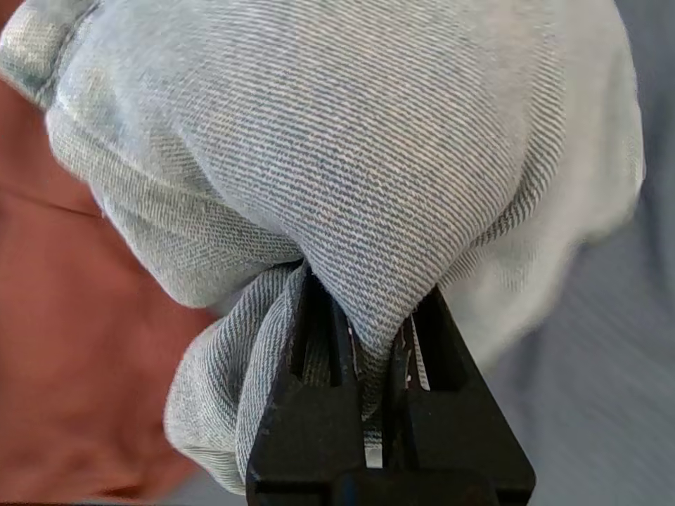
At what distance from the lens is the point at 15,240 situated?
0.308 meters

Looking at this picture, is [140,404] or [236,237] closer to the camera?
[236,237]

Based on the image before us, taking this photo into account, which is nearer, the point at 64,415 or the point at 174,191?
the point at 174,191

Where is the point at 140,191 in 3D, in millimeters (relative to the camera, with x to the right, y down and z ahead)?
(-45, -14, 101)

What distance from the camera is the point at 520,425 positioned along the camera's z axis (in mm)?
259

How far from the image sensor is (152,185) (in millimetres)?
100

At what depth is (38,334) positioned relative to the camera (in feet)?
1.040

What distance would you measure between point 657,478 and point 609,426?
3.6 cm

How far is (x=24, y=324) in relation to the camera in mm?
318

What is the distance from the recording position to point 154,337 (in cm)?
30.7

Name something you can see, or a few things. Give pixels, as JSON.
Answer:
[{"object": "denim garment", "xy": [347, 141]}]

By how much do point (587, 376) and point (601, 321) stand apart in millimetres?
31

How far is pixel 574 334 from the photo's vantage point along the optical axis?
0.818 ft

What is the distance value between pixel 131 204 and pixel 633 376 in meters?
0.259

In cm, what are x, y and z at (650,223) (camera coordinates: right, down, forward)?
(16.3, -1.5, 24.1)

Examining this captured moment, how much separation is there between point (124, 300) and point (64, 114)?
0.239m

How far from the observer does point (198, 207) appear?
0.344 ft

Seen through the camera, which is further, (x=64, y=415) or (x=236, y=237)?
(x=64, y=415)
